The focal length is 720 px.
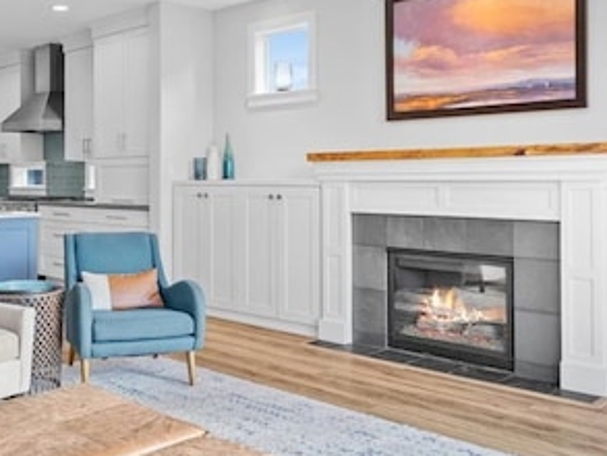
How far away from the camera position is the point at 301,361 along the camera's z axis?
4.70 meters

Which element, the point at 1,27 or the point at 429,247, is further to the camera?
the point at 1,27

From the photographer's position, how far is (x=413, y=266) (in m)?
5.05

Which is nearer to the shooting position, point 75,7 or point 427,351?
point 427,351

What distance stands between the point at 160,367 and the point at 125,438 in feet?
7.33

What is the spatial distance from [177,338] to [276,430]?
2.78 ft

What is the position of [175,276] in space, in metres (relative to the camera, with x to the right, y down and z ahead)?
(-1.13, 0.42, 6.21)

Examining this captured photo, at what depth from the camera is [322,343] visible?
523 cm

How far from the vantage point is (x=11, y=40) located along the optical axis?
24.3 ft

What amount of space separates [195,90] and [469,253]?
114 inches

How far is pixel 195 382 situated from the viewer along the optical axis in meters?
4.10

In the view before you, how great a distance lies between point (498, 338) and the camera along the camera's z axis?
187 inches

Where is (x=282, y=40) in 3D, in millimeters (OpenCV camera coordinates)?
(-187, -1613, 6138)

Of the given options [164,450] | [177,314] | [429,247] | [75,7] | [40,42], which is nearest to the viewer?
[164,450]

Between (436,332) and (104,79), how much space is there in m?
3.81

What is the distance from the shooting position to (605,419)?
388 cm

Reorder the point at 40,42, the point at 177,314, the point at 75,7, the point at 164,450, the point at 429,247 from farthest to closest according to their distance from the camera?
the point at 40,42
the point at 75,7
the point at 429,247
the point at 177,314
the point at 164,450

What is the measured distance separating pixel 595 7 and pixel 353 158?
1708 millimetres

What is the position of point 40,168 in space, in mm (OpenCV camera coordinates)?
(-3183, -708, 8286)

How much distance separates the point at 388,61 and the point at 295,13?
3.28 feet

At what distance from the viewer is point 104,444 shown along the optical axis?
2156mm

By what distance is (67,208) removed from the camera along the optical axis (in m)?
6.98

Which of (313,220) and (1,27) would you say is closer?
(313,220)
